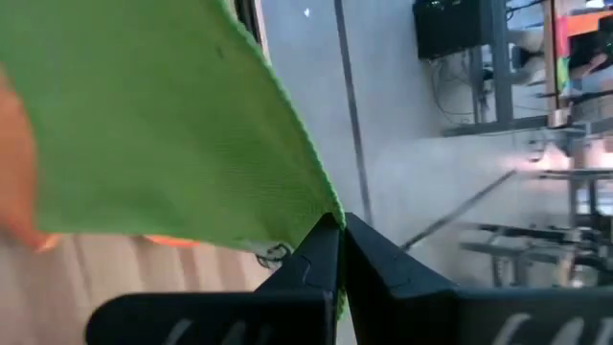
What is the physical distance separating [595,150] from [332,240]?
365.3 centimetres

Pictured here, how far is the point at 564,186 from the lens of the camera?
309.8 cm

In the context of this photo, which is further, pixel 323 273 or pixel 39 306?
pixel 39 306

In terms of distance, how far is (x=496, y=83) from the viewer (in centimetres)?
229.2

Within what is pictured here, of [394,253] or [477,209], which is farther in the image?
[477,209]

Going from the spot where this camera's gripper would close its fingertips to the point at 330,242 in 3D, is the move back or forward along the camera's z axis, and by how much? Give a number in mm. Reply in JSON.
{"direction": "back", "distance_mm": 30}

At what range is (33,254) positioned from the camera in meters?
0.272

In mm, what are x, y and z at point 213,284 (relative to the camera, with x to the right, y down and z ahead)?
(-126, 141, 392)

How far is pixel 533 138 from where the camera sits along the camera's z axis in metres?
3.327

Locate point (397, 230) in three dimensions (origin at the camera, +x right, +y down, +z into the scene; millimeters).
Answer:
(633, 426, 2313)

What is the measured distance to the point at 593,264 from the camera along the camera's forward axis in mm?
2582

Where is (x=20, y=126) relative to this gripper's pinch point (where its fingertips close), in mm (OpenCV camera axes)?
(-253, -57, 146)

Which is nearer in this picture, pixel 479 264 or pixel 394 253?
pixel 394 253

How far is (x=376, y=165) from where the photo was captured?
213.3cm

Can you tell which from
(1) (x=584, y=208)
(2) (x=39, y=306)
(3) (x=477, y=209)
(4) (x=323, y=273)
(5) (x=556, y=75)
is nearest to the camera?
(4) (x=323, y=273)

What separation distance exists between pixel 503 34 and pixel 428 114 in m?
0.760

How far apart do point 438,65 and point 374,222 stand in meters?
1.606

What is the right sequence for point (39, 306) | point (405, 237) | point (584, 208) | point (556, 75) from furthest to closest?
point (584, 208) > point (405, 237) > point (556, 75) > point (39, 306)

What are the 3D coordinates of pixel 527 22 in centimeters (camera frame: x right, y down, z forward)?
(160.4, -112.5, 228.8)

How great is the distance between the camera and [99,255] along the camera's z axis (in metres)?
0.306

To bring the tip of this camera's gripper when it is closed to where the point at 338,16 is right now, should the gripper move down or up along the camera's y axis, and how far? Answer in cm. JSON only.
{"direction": "up", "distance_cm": 97.3}

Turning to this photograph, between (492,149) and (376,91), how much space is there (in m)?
2.215

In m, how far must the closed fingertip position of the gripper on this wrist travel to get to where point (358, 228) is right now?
0.019

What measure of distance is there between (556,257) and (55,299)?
3.308 meters

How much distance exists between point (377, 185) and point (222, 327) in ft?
7.081

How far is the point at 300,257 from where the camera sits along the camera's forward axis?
0.072 meters

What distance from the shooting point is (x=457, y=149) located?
3.042 m
